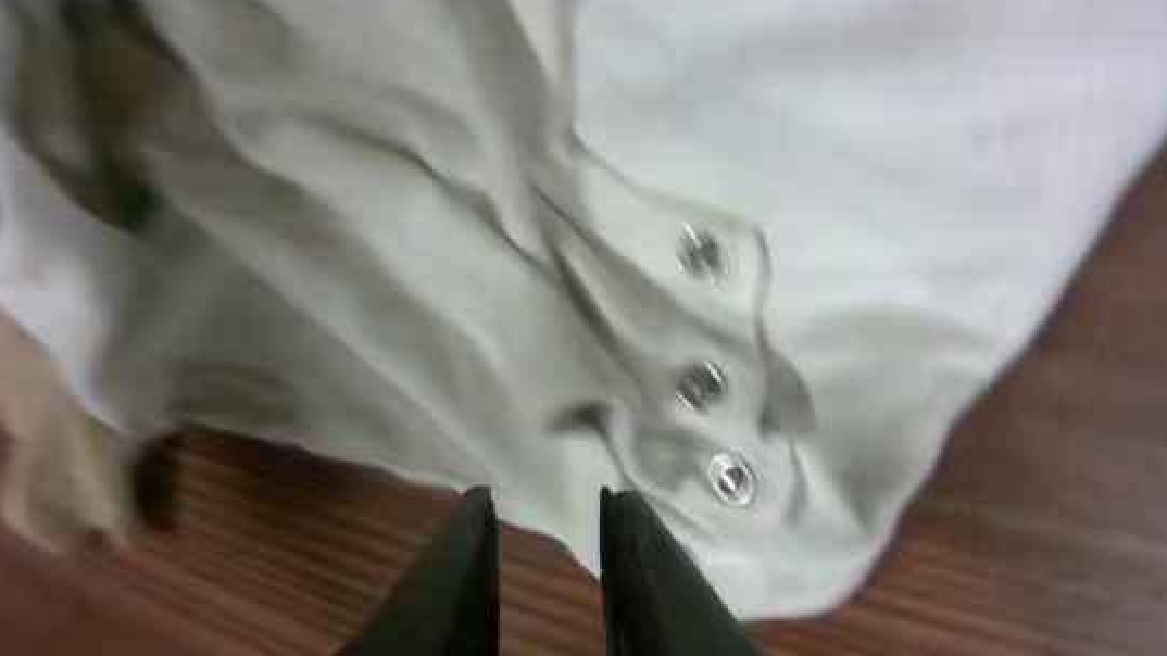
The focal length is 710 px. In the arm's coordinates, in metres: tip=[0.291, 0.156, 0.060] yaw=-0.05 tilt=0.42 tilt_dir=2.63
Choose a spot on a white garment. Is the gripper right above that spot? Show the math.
White garment: at (879, 61)
Spot straight below the gripper: (683, 346)
Offset right in the picture ~ 0.034 m
Offset up in the picture ~ 0.062 m
Picture right, in the arm's axes = (cos(yaw), sin(yaw)) = (cos(-0.05), sin(-0.05)) = (0.999, -0.050)
Picture up, in the arm's axes = (-sin(yaw), cos(yaw)) = (0.050, 0.999)
Move = offset right * picture right + offset up * picture up = 0.034 * (0.999, -0.050) + 0.062 * (0.050, 0.999) = (0.037, 0.060) m
Goal = tip + move = (0.291, 0.156) + (0.037, 0.060) = (0.328, 0.216) m
Distance to move = sqrt(0.037**2 + 0.060**2) = 0.070 m
Lined up (within 0.02 m)? 0.070 >= 0.02, so no
